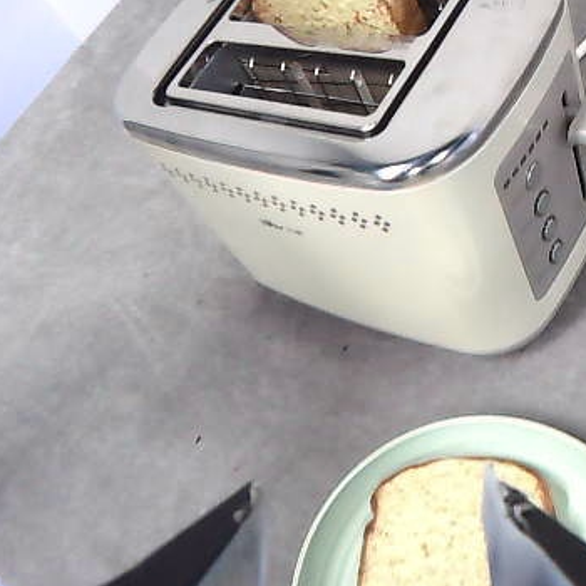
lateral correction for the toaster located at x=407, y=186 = right
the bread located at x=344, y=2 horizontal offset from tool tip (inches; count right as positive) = -0.7
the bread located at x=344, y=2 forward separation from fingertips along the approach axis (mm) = 319
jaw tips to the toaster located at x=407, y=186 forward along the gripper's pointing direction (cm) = 22.3
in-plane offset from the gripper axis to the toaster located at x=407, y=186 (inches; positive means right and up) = [0.5, 0.9]
